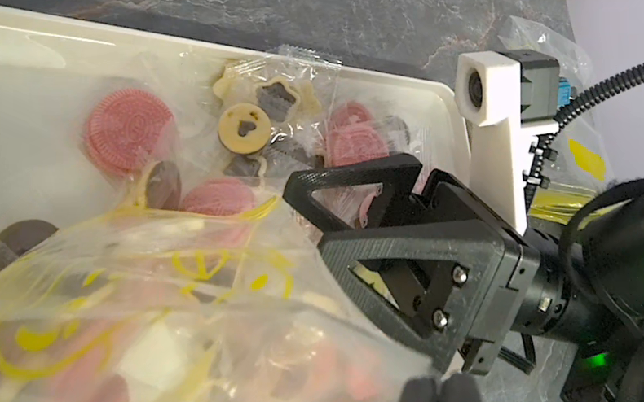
Query: How far off is the spot at pixel x=312, y=89 from whoever took this picture? No need to be exact.
Result: ~0.38 m
Query: Find the depth of the spot at pixel x=373, y=195. No need to be exact.
Result: ~0.27 m
Query: What distance is the spot at pixel x=531, y=68 from the camera at? No need to be exact.
Result: ~0.23 m
Query: How much extra distance from the camera does the spot at pixel x=154, y=8 have compared with the spot at pixel x=592, y=210? No need to be exact.
Result: ~0.09 m
Query: I'd like to know the distance between the spot at pixel x=373, y=195 and the spot at pixel x=421, y=296. No need to be exact.
Result: ~0.06 m
Query: distance from camera to the spot at pixel x=421, y=296? No need to be exact.
Result: ~0.23 m
Query: depth of the spot at pixel x=555, y=296
No need to be exact.
Result: ~0.26 m
Query: Tell me how far it is between the spot at pixel x=555, y=296 and the spot at pixel x=531, y=68. No need to be exact.
Result: ~0.10 m
